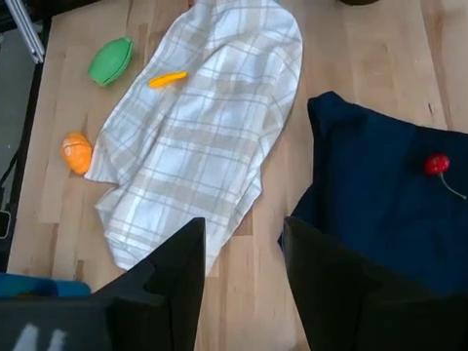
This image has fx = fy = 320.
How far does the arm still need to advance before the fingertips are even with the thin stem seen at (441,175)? 8.4 inches.
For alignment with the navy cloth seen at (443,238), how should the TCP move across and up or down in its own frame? Right: 8.5 inches and down: 4.5 inches.
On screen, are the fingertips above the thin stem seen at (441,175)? No.
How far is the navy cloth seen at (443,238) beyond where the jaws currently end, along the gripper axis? 7.0 inches.
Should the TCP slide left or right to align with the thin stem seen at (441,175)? Right.
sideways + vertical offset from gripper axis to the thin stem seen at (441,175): Right: 8.8 inches and down: 2.4 inches.
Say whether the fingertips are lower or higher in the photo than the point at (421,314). Higher.
